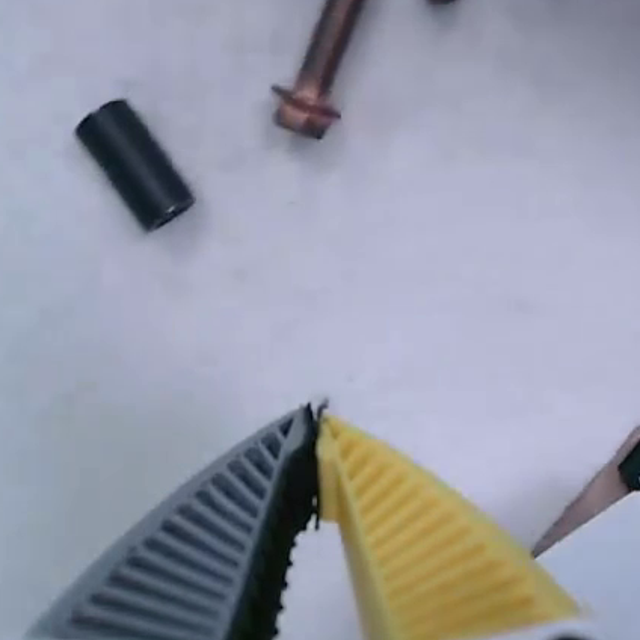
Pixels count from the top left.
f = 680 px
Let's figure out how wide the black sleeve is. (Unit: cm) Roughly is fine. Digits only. 2
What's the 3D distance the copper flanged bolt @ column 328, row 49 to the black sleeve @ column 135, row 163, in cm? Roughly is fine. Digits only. 6
